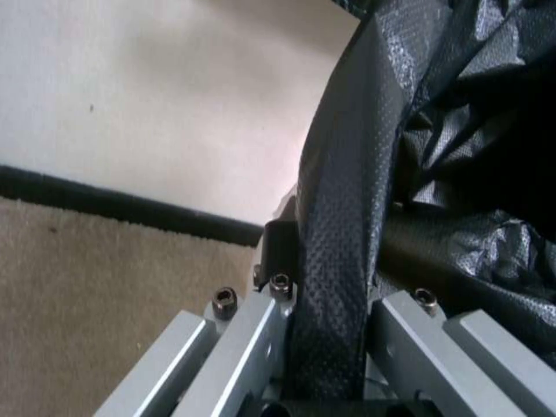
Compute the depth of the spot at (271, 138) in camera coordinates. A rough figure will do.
43 centimetres
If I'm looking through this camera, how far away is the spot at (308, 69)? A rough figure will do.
36 centimetres
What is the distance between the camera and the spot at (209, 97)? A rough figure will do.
36 centimetres
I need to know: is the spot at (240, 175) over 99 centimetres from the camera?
no
